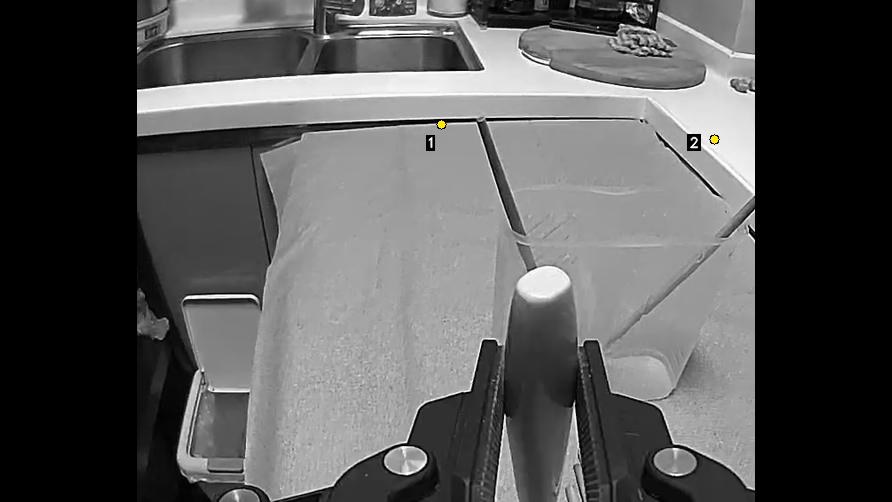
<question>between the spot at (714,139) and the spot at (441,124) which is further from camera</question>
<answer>The spot at (441,124)</answer>
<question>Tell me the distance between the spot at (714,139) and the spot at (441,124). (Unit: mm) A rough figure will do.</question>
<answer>Approx. 378 millimeters</answer>
